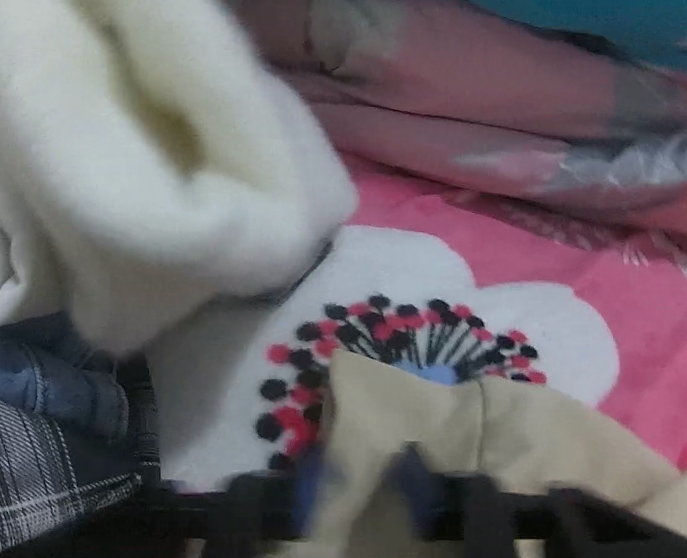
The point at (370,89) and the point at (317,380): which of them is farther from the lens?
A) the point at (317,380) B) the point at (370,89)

B

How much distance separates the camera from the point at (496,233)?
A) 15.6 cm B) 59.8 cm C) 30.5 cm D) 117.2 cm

C

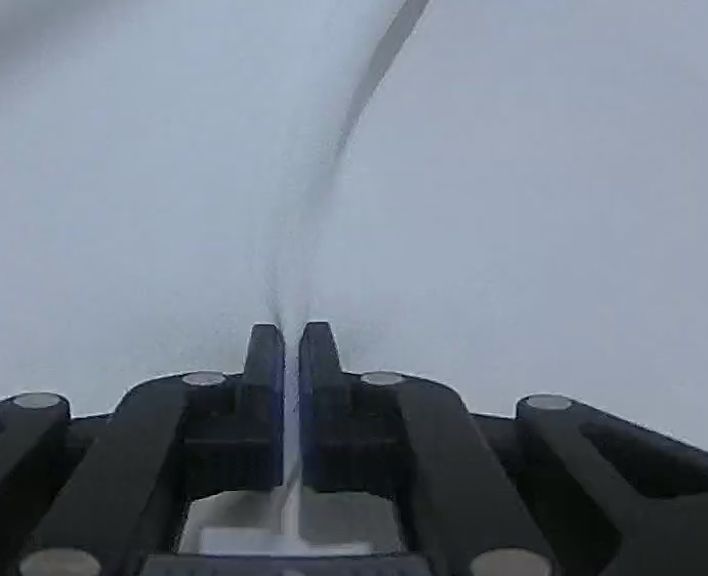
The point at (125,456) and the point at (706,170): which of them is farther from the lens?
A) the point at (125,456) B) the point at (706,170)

B

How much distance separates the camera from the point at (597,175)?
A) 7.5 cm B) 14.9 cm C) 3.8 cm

B

